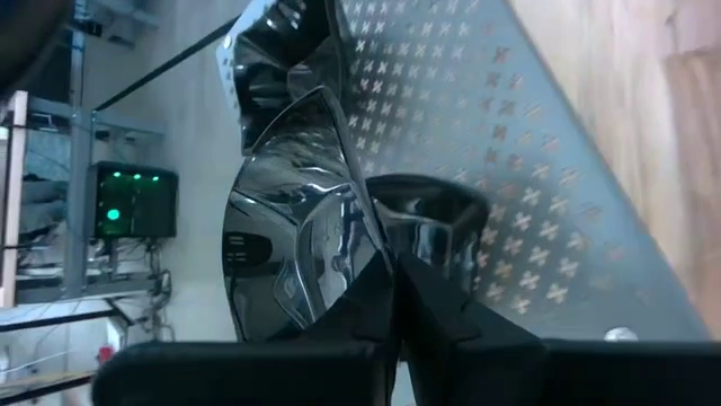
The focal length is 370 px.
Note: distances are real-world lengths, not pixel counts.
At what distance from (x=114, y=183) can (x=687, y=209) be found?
9.025 ft

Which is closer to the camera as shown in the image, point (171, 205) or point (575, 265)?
point (575, 265)

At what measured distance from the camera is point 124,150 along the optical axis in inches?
109.09

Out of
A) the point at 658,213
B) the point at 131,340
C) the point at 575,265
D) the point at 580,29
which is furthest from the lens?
the point at 131,340

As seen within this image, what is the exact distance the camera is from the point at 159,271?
8.795 ft

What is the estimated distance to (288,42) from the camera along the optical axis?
0.231m

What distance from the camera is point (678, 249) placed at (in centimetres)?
22.5

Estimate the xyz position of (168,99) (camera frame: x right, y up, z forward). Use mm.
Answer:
(-1512, 829, 2813)

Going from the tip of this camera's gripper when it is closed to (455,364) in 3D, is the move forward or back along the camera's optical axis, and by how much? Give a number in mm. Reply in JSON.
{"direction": "back", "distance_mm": 52}

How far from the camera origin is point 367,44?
0.218 m

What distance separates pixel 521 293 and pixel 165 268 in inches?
117.03

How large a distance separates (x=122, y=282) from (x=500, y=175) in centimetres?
294.3

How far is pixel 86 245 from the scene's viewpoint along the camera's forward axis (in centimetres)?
230.1

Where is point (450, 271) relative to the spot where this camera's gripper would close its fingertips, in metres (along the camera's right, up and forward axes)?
(0.027, -0.009, 0.047)

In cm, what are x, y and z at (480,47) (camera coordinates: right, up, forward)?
(5.6, 7.5, 17.2)

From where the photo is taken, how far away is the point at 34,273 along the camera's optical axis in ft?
7.506

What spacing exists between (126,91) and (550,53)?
4068mm

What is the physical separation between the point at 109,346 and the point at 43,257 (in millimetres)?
814

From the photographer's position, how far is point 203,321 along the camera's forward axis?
229.8cm

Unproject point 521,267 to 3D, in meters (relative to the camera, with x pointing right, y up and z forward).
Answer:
(0.068, -0.026, 0.155)

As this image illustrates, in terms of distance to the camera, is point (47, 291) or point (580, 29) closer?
point (580, 29)

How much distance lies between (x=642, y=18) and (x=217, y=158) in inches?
92.00

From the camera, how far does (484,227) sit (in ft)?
0.545

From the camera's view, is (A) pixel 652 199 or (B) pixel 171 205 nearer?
(A) pixel 652 199

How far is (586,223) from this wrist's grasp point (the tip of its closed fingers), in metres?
0.084

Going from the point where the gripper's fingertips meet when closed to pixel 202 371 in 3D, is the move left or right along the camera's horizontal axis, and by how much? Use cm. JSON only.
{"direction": "left", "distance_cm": 2.6}

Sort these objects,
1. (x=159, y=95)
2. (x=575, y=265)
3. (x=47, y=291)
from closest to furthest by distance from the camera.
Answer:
1. (x=575, y=265)
2. (x=47, y=291)
3. (x=159, y=95)
